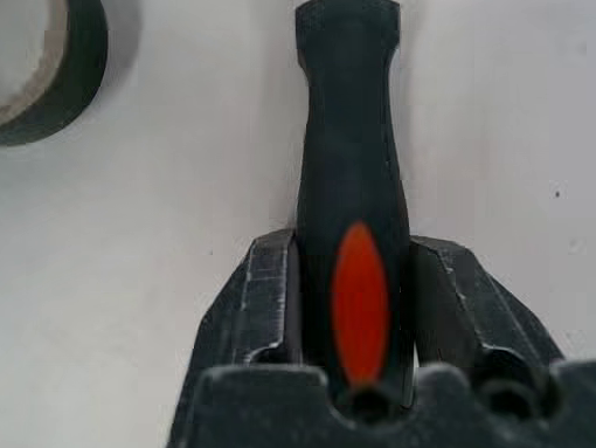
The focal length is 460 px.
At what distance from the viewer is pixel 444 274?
0.082 m

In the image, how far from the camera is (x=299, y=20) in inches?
3.83

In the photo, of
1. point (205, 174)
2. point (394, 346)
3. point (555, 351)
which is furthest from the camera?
point (205, 174)

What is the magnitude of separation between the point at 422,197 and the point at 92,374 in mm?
88

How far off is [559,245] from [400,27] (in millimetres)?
62

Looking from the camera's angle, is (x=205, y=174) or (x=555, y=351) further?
(x=205, y=174)

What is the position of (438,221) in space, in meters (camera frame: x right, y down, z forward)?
(0.032, -0.001, 0.101)

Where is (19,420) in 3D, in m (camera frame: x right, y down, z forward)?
(-0.067, 0.047, 0.110)

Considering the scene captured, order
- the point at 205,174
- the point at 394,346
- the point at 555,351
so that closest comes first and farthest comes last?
the point at 555,351
the point at 394,346
the point at 205,174

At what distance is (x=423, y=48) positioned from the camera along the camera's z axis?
0.102m

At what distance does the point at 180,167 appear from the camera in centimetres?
10.5

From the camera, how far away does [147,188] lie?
0.346 feet

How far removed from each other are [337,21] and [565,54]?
55mm

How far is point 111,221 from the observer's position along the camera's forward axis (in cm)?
10.6

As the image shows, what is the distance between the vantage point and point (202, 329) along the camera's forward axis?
0.240ft

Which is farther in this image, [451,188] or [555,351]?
[451,188]

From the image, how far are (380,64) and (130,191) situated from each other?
0.203ft

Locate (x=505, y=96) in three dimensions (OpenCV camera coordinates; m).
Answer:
(0.048, -0.030, 0.104)

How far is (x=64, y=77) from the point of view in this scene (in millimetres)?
94

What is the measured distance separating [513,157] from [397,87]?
32 millimetres

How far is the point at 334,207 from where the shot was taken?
3.67 inches

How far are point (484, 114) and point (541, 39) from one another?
0.022 metres

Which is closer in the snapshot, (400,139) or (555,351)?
(555,351)
